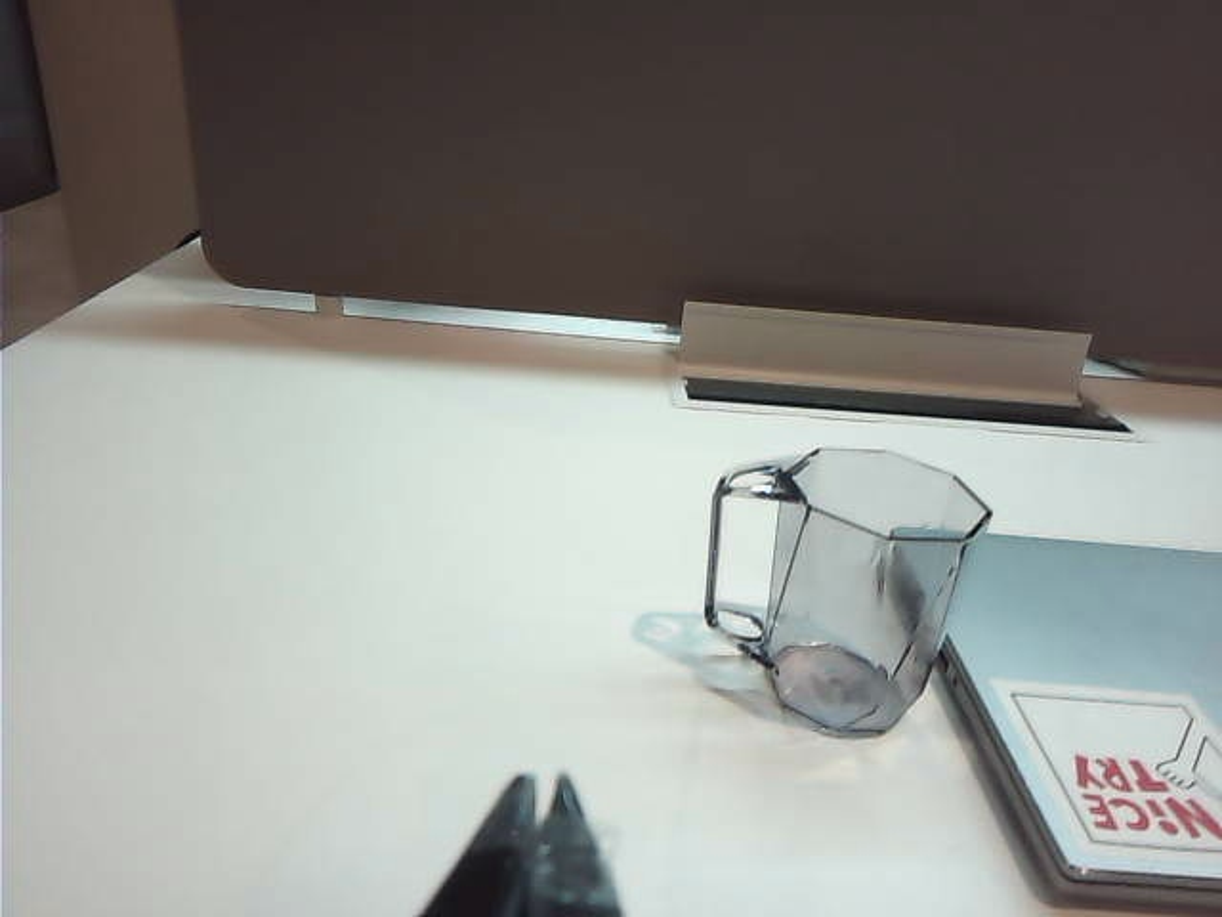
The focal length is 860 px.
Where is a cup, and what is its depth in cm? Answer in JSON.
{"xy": [829, 629], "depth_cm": 34.6}
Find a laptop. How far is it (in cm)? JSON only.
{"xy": [1083, 648], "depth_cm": 40.5}
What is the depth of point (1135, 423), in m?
0.74
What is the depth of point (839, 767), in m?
0.35
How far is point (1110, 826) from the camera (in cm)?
30.9
